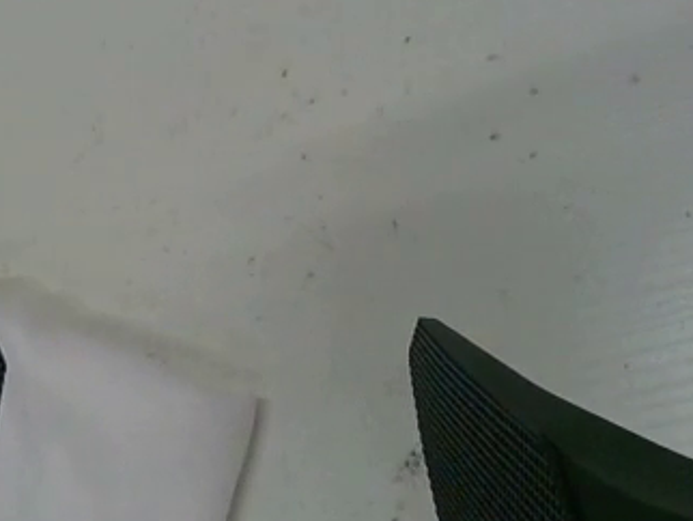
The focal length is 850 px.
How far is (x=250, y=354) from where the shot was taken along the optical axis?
305mm

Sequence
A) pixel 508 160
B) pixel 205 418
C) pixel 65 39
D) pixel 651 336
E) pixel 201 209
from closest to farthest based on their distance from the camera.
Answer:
pixel 651 336 → pixel 508 160 → pixel 205 418 → pixel 201 209 → pixel 65 39

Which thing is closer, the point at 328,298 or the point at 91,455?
the point at 328,298

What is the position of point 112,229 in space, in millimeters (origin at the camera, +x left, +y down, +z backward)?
(100, -13, -354)

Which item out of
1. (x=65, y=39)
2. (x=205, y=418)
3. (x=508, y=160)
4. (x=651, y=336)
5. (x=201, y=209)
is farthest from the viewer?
(x=65, y=39)

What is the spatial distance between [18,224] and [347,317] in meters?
0.18

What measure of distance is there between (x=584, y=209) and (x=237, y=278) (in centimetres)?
12.5

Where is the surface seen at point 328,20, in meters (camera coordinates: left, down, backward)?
(0.008, -0.095, -0.333)

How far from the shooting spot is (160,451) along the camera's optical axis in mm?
311

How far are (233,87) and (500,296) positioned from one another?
0.478 ft

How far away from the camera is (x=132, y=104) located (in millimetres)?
371

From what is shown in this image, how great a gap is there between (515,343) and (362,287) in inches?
2.18

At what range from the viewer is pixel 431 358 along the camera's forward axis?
5.53 inches

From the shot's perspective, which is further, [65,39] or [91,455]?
[65,39]

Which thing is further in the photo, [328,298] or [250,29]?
[250,29]

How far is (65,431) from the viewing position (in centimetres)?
33.4

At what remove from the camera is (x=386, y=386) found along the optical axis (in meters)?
0.28

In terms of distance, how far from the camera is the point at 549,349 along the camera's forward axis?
0.851 feet

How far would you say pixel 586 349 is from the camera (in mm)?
255

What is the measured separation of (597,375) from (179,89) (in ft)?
0.68

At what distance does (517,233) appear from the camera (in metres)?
0.27

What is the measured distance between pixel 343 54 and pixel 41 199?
0.16 m

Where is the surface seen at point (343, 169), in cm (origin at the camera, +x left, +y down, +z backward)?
(0.2, -3.3, -31.0)
